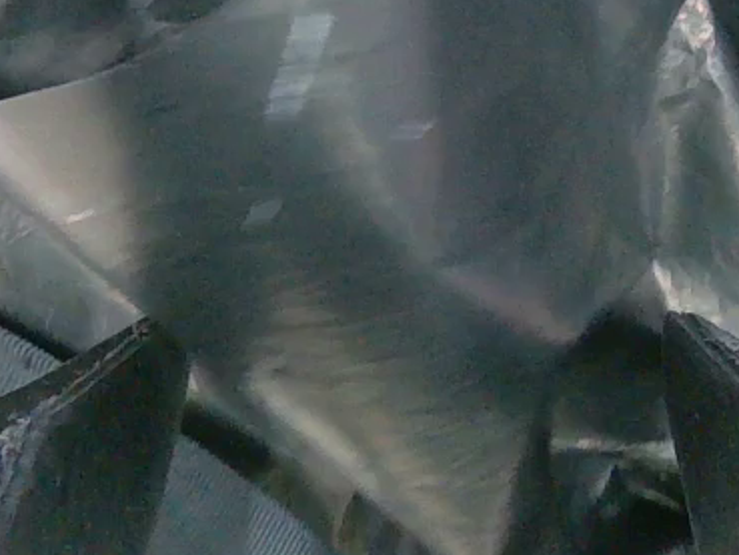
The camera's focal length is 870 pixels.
Depth comparison between the surface at 341,199 and the surface at 613,497: which is farther? Use a full sentence.
Checking the surface at 341,199 against the surface at 613,497, the farther from the camera turns out to be the surface at 613,497.

Depth comparison between the surface at 609,199 and the surface at 243,143: which is farther? Use a full sentence.
Checking the surface at 609,199 against the surface at 243,143, the farther from the camera turns out to be the surface at 609,199.

How far does the camera sit from the surface at 655,65? Give it in centimetres. Use a full sentence.
The depth at the surface at 655,65 is 12.4 centimeters.

From where this photo was taken, how far away is the surface at 599,203? Give it in centimetres. Use a full sentence.
In this image, the depth of the surface at 599,203 is roughly 12.4 centimeters.

What's the depth of the surface at 217,221 in this frame? Give it in centimetres. Use a full sentence.
Measured from the camera, the surface at 217,221 is 11.0 centimeters away.

